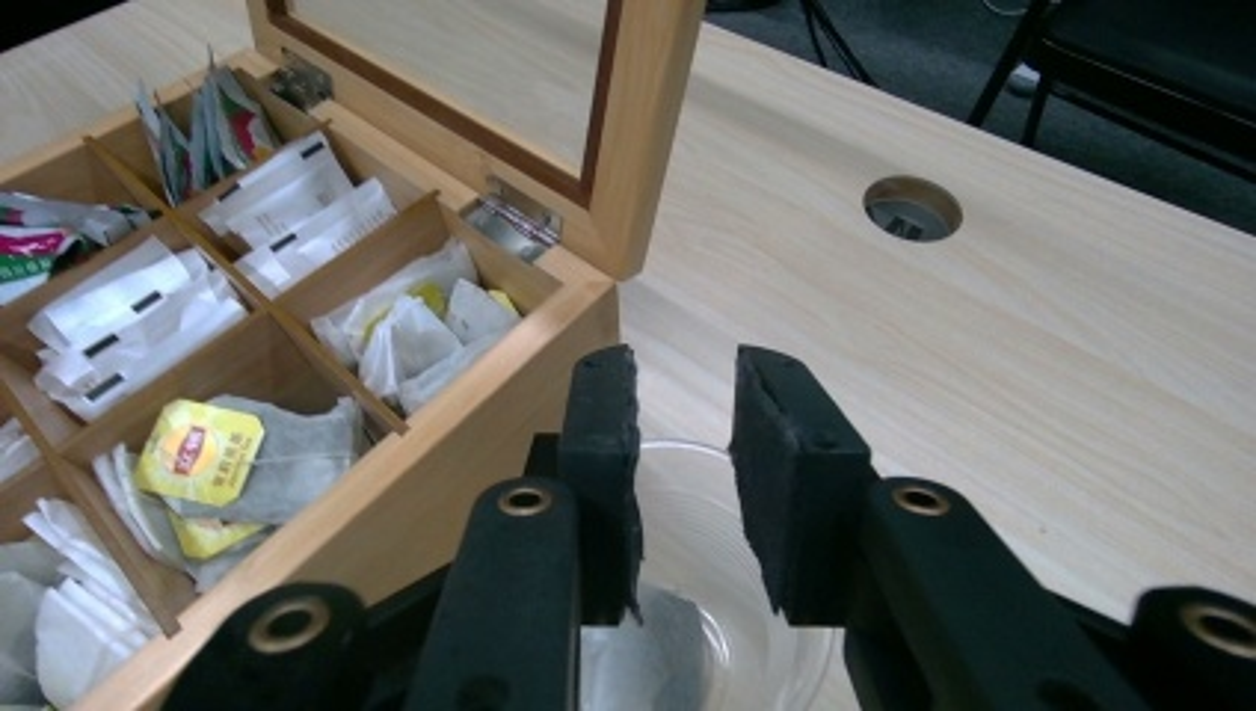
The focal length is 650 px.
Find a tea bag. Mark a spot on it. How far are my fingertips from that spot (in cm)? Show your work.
Where the fingertips would meet: pixel (677, 392), depth ≈ 11.2 cm
Tea bag: pixel (312, 442), depth ≈ 19.3 cm
Ahead = object depth − fingertip depth = 19.3 − 11.2 = 8.1 cm
Right of the fingertips ≈ -10.3 cm
Down from the fingertips ≈ 2.0 cm
Straight-line distance = √(ahead² + right² + down²) = √(8.1² + (-10.3)² + 2.0²) = 13.3 cm
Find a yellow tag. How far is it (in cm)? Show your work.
Position in the image: (202, 445)
Edges: (148, 441), (249, 463)
Size in the image = √((249 − 148)² + (463 − 441)²) = 103 px
Actual size ≈ 3.2 cm
Distance from the camera = focal length × actual size / size in the image = 650 × 3.2 / 103 = 20.2 cm
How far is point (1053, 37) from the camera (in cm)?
82.8
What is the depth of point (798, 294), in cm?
30.2
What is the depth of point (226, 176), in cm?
25.2
